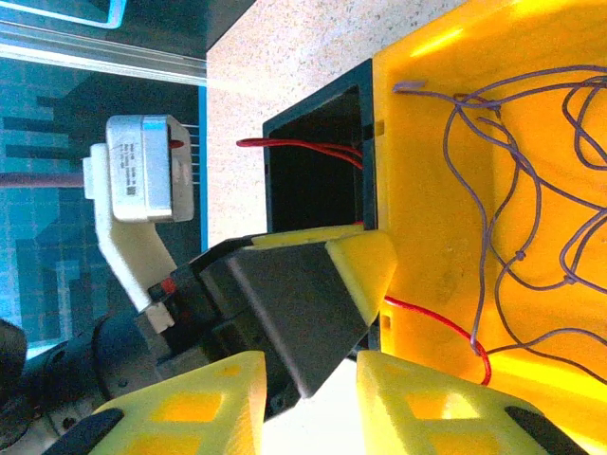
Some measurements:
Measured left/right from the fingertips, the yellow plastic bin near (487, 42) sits 2.8 inches to the right.
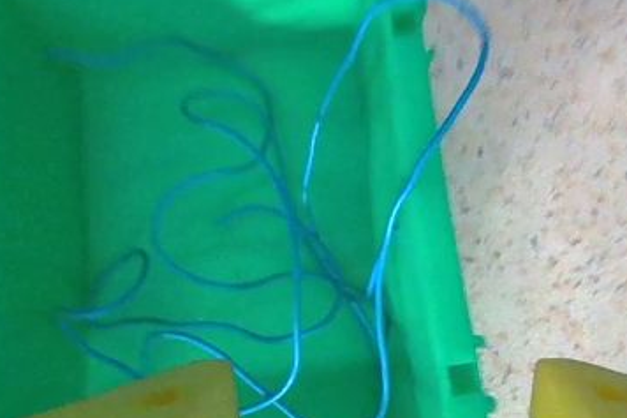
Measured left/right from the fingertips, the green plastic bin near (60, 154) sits 3.9 inches to the left.
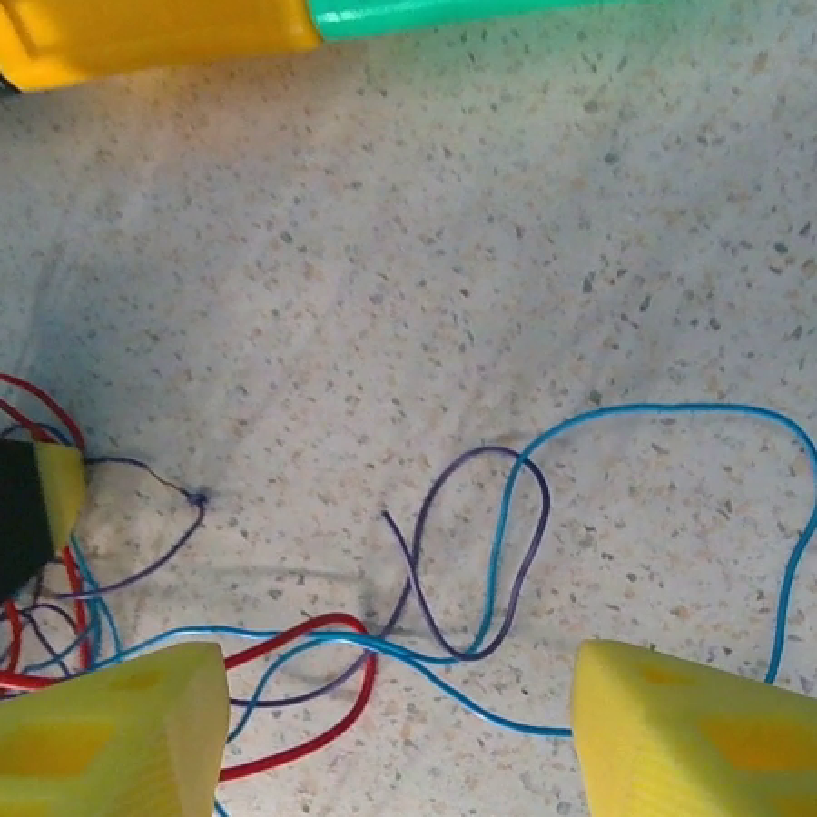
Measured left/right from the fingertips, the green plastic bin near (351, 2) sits 0.5 inches to the left.
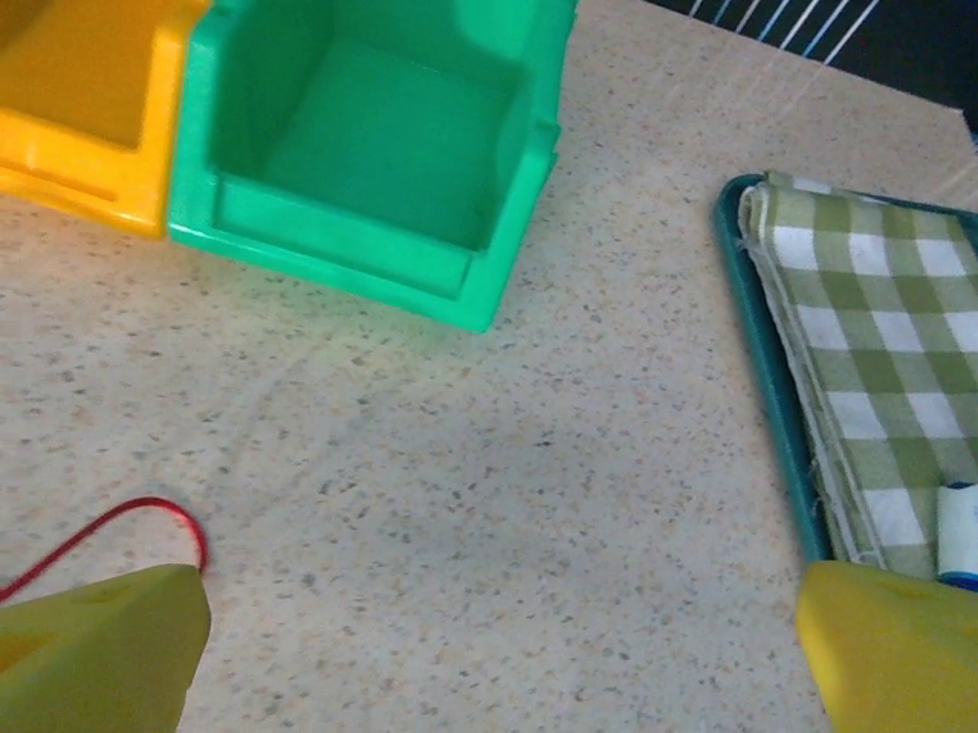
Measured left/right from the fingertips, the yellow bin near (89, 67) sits 7.2 inches to the left.
